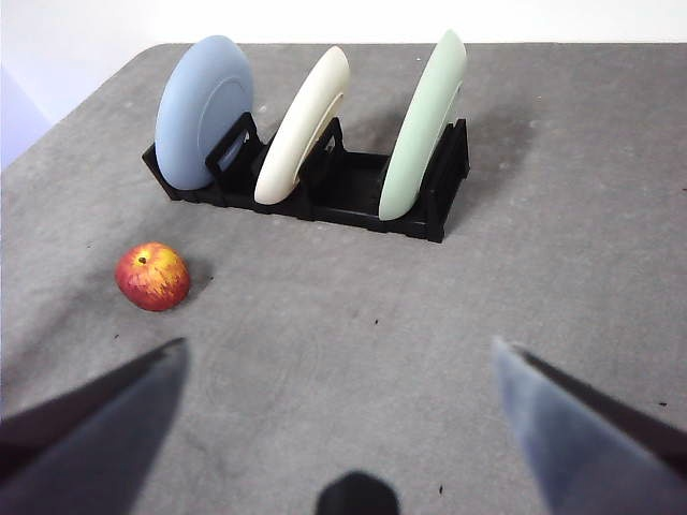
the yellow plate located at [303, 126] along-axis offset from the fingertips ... 14.8 in.
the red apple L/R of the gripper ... Left.
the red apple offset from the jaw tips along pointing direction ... 14.1 in.
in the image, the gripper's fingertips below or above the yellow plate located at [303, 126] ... Below.
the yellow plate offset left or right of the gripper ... Left by 1.9 in.
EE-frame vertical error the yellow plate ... Up by 0.8 in.
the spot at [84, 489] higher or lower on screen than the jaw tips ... Lower.
